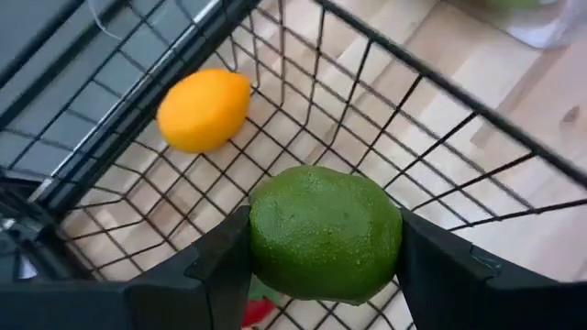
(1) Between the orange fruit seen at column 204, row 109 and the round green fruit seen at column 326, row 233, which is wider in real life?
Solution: The orange fruit.
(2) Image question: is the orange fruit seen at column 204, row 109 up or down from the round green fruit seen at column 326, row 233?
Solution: Up.
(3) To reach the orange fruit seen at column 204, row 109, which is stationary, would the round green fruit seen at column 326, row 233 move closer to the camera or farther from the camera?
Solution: Farther.
